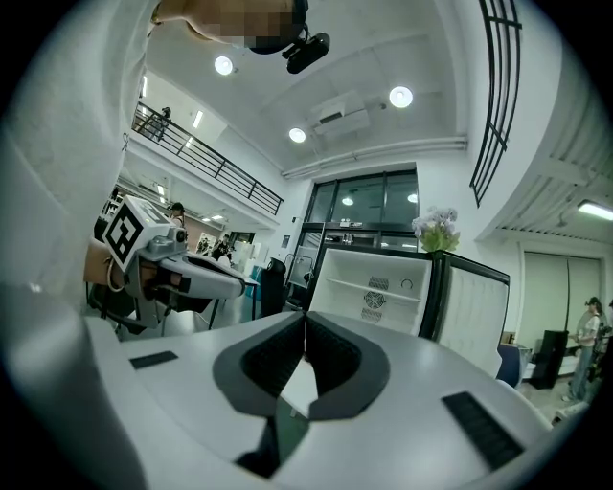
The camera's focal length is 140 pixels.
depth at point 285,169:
211.3 in
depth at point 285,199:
212.0 in
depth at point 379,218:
135.7 in
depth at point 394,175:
140.3 in
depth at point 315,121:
135.7 in
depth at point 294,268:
173.3 in
